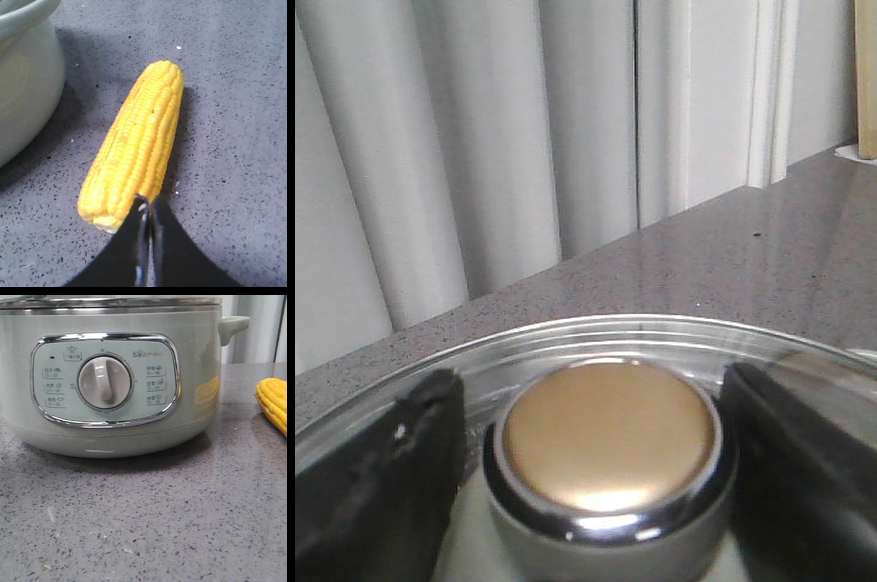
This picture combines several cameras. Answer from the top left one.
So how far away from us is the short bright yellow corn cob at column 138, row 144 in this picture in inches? 7.8 in
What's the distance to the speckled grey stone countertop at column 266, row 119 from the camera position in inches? 10.2 in
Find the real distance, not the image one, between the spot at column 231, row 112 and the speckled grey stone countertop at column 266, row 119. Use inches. 1.2 in
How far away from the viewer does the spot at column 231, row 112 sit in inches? 10.6 in
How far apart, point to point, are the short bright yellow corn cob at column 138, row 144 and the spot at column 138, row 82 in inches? 2.8 in
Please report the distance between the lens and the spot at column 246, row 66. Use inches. 12.1 in
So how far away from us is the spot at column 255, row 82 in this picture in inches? 11.5 in
